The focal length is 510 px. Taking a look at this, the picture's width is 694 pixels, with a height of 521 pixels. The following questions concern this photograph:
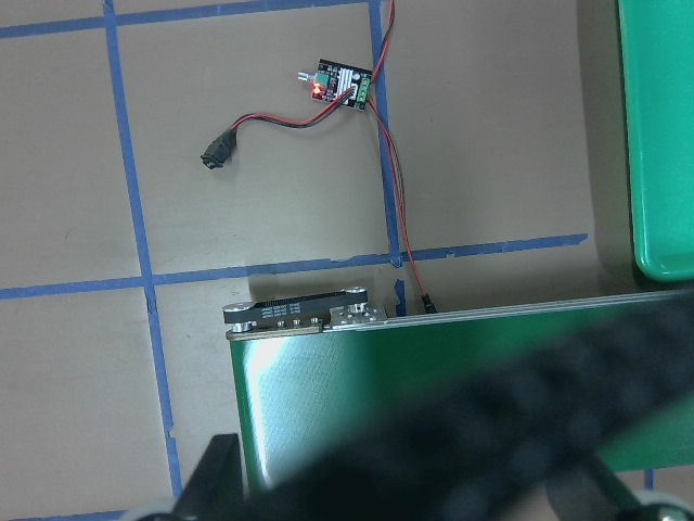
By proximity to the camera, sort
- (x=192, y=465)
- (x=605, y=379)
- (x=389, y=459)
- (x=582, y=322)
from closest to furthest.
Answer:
(x=389, y=459) < (x=605, y=379) < (x=582, y=322) < (x=192, y=465)

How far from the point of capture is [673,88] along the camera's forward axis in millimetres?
460

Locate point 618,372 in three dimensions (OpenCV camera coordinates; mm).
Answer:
(92, 39, 177)

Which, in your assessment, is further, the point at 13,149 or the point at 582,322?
the point at 13,149

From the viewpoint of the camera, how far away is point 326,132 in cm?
46.7

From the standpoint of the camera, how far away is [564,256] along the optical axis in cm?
49.2

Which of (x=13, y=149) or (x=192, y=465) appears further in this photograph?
(x=192, y=465)

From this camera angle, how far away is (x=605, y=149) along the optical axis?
0.472 metres

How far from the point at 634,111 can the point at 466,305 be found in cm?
22.8

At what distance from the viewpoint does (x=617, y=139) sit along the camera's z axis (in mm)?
471

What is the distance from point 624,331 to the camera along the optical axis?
0.188 metres

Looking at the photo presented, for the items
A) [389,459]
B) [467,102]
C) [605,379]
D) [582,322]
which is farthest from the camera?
[467,102]

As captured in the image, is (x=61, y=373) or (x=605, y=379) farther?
(x=61, y=373)

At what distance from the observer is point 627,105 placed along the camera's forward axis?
44.5cm

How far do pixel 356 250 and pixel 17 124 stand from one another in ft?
1.083

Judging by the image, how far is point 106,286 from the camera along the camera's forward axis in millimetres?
491

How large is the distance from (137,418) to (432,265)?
1.107 ft

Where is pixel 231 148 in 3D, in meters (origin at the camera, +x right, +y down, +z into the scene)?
(-0.114, -0.105, 0.467)

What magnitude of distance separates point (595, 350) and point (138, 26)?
45.3 cm

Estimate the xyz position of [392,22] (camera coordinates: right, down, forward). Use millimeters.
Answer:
(32, -211, 446)

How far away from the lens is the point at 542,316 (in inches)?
16.40

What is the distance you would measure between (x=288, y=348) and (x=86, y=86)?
0.300 metres

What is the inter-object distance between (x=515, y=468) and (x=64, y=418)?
514 mm
